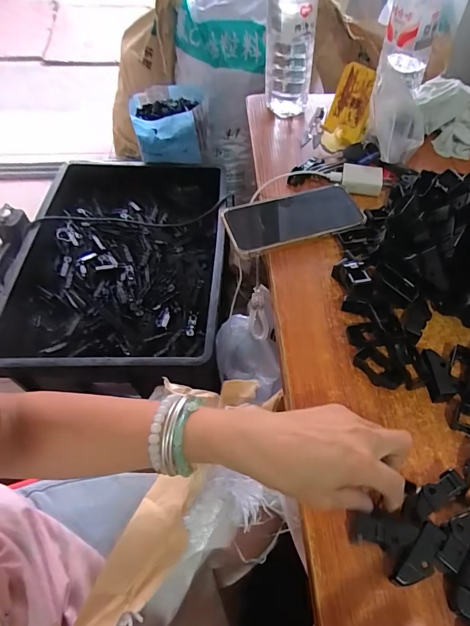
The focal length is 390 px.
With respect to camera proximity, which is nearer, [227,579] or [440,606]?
[440,606]

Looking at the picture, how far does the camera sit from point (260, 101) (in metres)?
0.67

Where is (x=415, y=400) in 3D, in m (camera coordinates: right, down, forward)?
(0.170, 0.082, 0.340)

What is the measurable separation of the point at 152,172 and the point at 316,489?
1.00m

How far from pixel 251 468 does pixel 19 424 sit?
172mm

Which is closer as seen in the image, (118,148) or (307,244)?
(307,244)

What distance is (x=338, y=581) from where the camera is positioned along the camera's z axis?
0.857 feet

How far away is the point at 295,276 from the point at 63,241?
71.0 centimetres

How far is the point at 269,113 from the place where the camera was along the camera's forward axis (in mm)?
648

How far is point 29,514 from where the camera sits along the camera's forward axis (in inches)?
14.88

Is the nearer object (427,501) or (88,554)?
(427,501)

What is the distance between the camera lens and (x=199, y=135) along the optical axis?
1059mm

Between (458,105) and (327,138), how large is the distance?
19.8 centimetres

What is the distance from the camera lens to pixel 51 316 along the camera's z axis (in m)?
0.85

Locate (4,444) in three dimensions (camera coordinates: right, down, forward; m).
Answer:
(-0.160, 0.097, 0.302)

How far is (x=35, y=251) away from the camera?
0.93 m

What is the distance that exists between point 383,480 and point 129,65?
1.40 metres

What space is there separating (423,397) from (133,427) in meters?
0.25

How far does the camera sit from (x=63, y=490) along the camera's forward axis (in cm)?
44.2

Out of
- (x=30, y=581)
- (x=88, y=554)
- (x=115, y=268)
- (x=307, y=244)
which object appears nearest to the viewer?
(x=30, y=581)

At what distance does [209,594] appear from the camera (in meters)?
0.47

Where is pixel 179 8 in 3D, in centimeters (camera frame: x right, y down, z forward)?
(-12.6, -78.8, 110.9)

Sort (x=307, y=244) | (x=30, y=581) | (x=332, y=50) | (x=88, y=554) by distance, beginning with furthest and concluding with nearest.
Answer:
(x=332, y=50)
(x=307, y=244)
(x=88, y=554)
(x=30, y=581)
